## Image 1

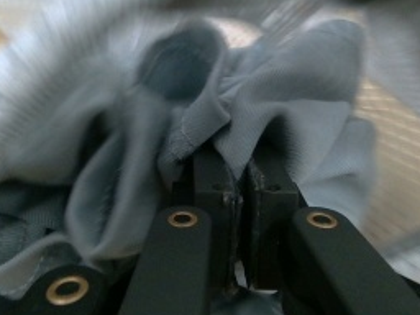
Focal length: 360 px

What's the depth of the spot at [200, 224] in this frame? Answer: ~6.9 cm.
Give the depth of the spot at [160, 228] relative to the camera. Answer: ~6.8 cm.
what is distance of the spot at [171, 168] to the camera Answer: ~10.0 cm.
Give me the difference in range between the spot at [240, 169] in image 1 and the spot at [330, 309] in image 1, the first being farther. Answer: ~3.5 cm.
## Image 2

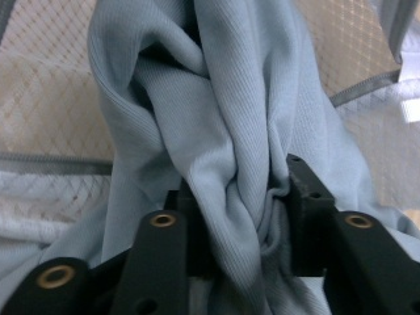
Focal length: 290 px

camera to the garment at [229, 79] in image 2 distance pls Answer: ~7.8 cm.
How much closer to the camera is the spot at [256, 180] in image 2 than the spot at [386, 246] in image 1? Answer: 9.4 cm.
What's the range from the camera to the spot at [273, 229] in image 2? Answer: ~8.4 cm.
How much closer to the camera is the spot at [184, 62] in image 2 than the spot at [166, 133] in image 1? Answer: 2.3 cm.
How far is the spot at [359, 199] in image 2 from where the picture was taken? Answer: ~12.0 cm.
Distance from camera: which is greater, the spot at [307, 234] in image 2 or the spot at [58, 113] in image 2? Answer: The spot at [58, 113] in image 2.
